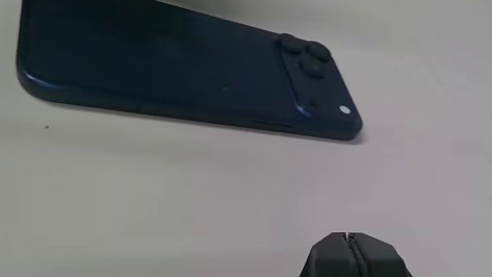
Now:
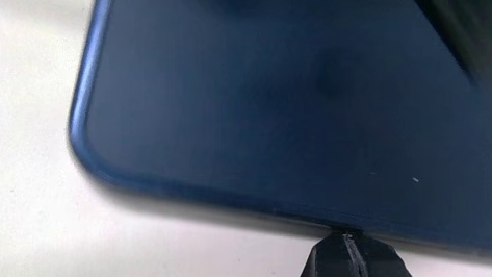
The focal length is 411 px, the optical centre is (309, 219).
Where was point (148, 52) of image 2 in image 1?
out of view
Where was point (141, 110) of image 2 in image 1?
out of view
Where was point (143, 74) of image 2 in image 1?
out of view
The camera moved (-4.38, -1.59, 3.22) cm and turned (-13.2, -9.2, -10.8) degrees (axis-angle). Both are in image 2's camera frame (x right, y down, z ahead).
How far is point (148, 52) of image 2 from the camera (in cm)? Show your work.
In image 1: out of view, so can't triangulate
Estimated depth ~ 8.7 cm
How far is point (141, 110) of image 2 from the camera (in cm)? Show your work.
In image 1: out of view, so can't triangulate
Estimated depth ~ 8.4 cm
